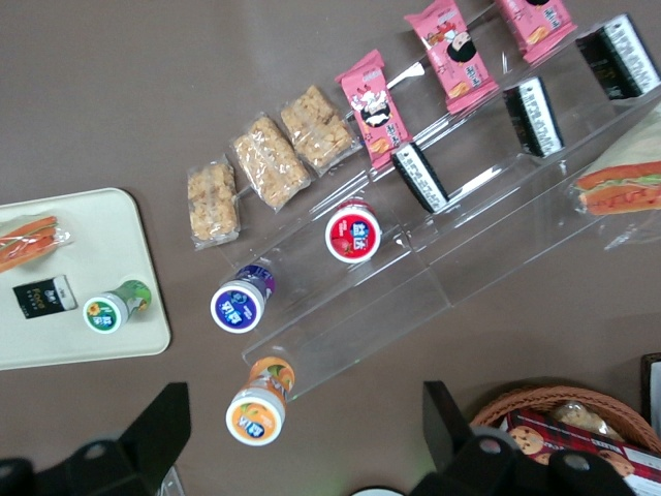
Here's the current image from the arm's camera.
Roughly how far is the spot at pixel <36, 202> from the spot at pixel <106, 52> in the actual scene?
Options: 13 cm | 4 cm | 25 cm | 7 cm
25 cm

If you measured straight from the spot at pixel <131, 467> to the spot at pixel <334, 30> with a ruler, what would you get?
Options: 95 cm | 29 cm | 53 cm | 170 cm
53 cm

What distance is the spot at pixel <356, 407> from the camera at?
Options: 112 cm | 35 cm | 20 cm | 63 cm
63 cm

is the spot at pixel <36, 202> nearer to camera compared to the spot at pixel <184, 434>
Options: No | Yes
No

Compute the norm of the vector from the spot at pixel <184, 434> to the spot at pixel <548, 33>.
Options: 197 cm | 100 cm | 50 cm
50 cm

